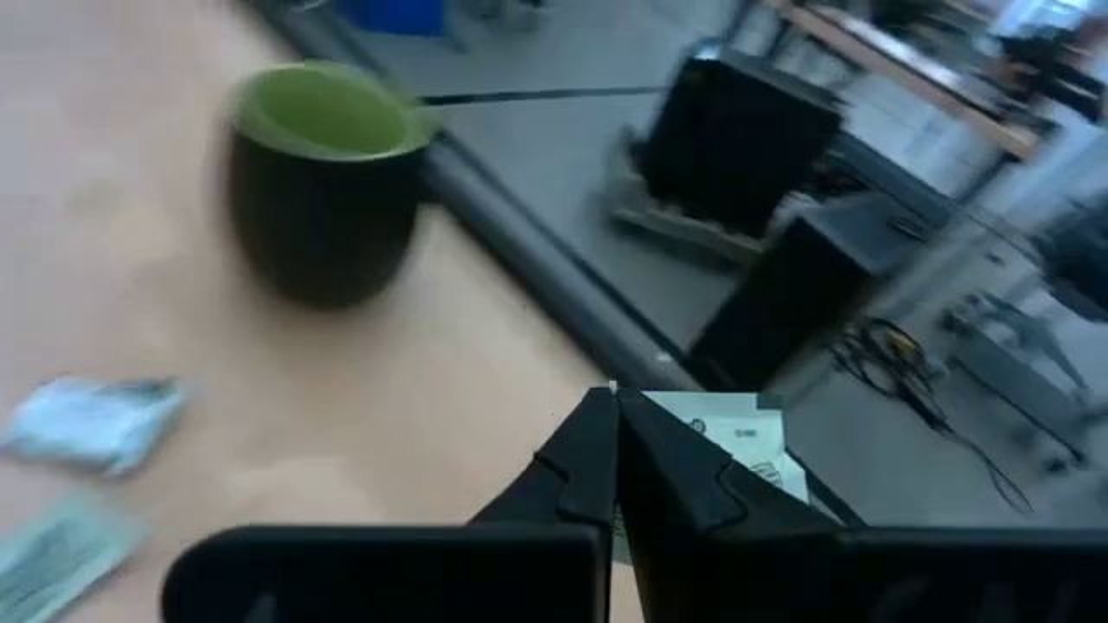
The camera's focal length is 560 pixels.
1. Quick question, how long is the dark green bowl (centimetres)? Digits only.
12
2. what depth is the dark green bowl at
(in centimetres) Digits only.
24
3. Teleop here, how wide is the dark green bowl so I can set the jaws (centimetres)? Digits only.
9
